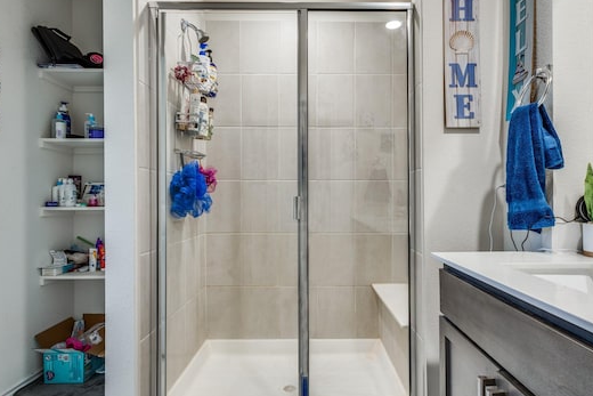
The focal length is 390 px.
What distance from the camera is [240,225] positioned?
1986 millimetres

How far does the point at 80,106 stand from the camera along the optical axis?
8.66ft

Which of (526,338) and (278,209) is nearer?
(526,338)

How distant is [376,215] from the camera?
187cm

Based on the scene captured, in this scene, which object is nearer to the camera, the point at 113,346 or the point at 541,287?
the point at 541,287

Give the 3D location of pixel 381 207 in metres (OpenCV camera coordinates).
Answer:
(0.41, 0.04, 1.86)

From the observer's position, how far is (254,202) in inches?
76.3

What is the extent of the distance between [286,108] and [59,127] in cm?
146

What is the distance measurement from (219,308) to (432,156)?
4.14 ft

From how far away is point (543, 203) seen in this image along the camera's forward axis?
1.22 metres

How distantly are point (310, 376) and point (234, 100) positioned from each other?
137 centimetres

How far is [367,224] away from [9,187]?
6.19 ft

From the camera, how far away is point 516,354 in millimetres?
760

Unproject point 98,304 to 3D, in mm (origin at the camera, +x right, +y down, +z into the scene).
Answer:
(-1291, 692, 2611)

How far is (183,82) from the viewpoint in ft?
6.15

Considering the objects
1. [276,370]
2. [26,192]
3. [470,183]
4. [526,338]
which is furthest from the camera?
[26,192]

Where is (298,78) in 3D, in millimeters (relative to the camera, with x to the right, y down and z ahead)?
(10, -571, 1838)

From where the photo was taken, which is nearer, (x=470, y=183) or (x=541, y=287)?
(x=541, y=287)

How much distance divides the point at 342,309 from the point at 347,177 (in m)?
0.69

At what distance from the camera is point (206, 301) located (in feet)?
6.49

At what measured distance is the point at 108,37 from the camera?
62.6 inches

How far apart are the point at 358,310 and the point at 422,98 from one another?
1.14 metres

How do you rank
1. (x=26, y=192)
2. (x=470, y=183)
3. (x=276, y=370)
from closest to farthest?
1. (x=470, y=183)
2. (x=276, y=370)
3. (x=26, y=192)
